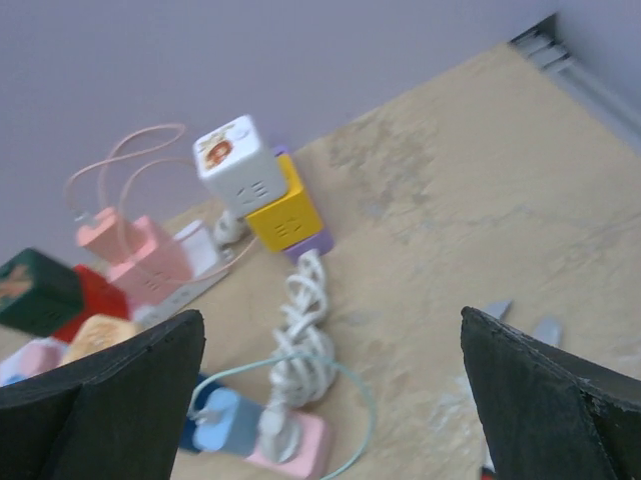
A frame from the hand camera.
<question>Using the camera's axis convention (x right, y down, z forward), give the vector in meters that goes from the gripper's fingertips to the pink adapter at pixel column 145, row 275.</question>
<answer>(-0.187, 0.003, 0.284)</answer>
